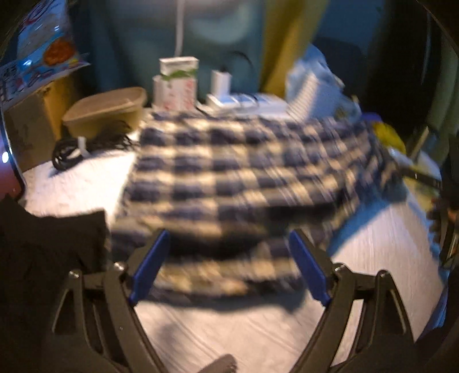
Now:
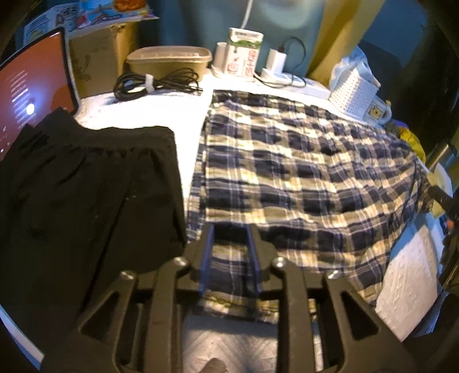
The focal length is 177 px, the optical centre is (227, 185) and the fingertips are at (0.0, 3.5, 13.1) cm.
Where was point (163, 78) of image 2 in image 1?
[97, 137]
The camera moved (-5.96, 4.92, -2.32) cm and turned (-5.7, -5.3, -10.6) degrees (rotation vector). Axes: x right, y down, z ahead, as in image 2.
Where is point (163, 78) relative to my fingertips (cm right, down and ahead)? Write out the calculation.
Match in image 1: (97, 137)
Lens distortion: too large to triangulate
Depth by eye ~ 24.2 cm
Right of the camera ~ -10.8 cm
Down from the camera ~ -18.0 cm
Offset = (right, down, depth) - fingertips = (-10.8, -18.0, 24.2) - (0.0, 3.5, 13.1) = (-10.8, -21.5, 11.1) cm
Would closing now pinch that exact spot? no
